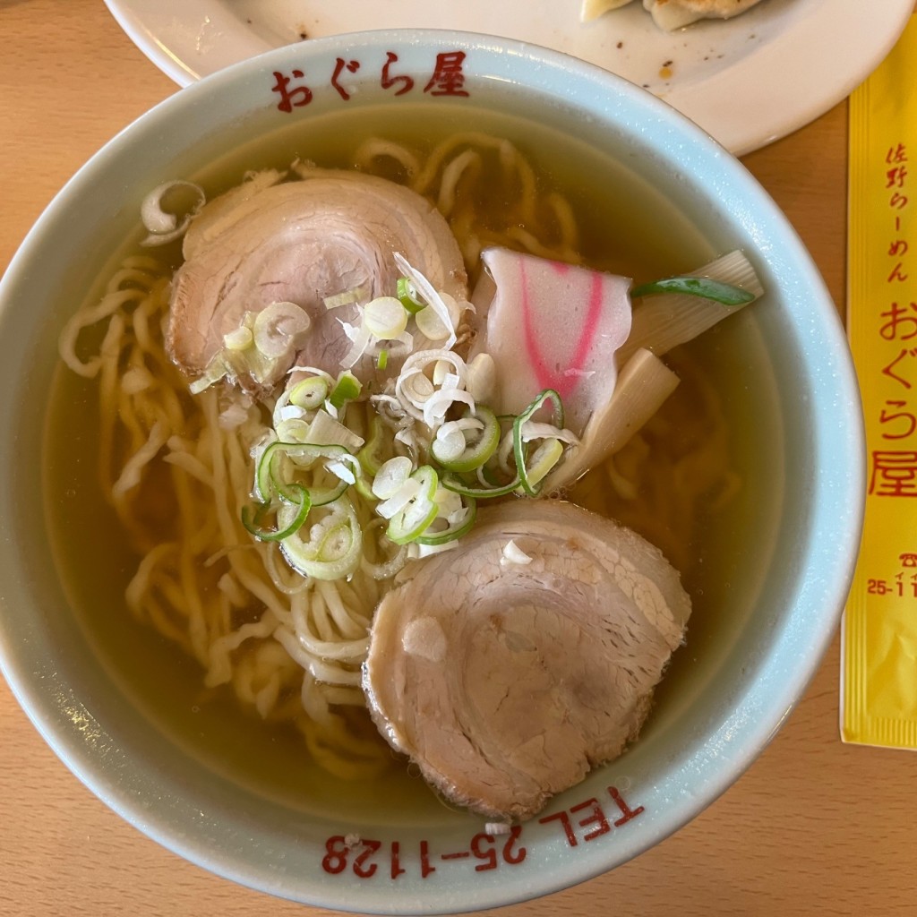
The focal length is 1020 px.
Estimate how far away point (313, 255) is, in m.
0.27
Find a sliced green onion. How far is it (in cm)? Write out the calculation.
Pixel: (696, 290)
Opposite edges: (631, 290), (754, 295)
Apparent span = sqrt((754 - 631)**2 + (295 - 290)**2) = 123 px
True span ~ 3.0 cm
Distance from the camera = focal length * true span / apparent span = 1020 * 3.0 / 123 = 24.9 cm
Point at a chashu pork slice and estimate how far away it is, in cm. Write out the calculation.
Pixel: (523, 654)
Opposite edges: (410, 756), (644, 541)
Apparent span = sqrt((644 - 410)**2 + (756 - 541)**2) = 318 px
True span ~ 7.7 cm
Distance from the camera = focal length * true span / apparent span = 1020 * 7.7 / 318 = 24.7 cm
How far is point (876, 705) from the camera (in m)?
0.26
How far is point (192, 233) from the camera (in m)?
0.27
